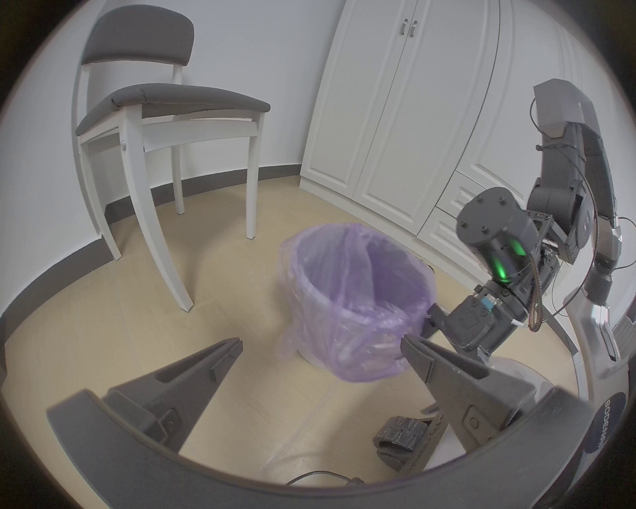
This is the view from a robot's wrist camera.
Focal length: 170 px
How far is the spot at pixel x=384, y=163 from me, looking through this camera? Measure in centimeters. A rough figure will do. About 73 cm from the camera.
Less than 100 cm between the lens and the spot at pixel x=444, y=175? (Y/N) Y
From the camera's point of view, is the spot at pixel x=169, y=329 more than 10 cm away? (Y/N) Y
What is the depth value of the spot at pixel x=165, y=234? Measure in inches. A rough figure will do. Maybe 20 in.
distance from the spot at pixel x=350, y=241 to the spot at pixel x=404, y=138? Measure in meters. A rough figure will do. Somewhere around 0.65 m.
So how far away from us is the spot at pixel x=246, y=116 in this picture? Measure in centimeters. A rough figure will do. The depth is 33 cm.
